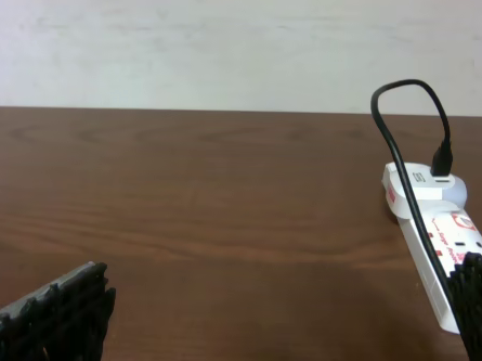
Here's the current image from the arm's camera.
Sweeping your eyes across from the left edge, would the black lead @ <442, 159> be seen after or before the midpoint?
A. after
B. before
A

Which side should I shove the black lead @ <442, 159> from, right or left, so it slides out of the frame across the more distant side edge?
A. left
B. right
B

